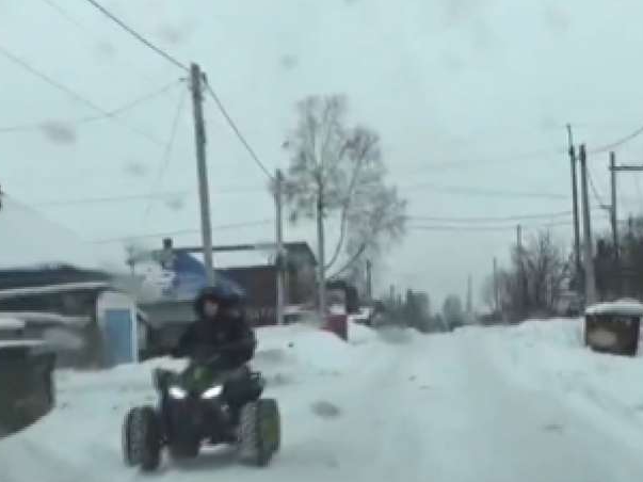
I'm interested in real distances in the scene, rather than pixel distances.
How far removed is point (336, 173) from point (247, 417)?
45.3 feet

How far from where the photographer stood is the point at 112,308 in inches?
1238

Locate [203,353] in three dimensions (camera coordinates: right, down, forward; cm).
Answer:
(-100, 95, 1316)

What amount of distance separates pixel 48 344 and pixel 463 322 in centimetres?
5919

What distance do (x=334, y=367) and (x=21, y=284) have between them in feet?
19.6

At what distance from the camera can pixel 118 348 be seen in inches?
1244

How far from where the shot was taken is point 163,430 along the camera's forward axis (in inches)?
515

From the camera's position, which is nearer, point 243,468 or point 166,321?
point 243,468

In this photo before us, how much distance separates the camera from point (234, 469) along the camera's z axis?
12416mm

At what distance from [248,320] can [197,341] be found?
1.05m

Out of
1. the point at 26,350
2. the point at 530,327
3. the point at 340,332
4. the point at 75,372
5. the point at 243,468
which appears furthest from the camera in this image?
the point at 530,327

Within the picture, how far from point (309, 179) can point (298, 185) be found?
8.92ft

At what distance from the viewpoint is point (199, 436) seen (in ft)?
43.2

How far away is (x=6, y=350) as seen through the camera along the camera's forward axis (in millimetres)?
16942

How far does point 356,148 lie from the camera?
75.0 ft

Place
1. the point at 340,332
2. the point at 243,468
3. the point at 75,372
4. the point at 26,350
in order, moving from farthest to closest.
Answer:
the point at 340,332
the point at 75,372
the point at 26,350
the point at 243,468

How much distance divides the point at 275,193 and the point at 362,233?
2214 mm

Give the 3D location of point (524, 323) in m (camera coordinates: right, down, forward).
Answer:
(8.18, 3.33, 62.43)

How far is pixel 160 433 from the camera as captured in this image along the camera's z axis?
13043 mm

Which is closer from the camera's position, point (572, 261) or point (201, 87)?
point (201, 87)

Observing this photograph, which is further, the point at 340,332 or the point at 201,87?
the point at 340,332

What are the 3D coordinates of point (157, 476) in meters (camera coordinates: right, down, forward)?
(-1.29, 1.85, 12.25)

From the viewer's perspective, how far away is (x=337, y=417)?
57.1ft
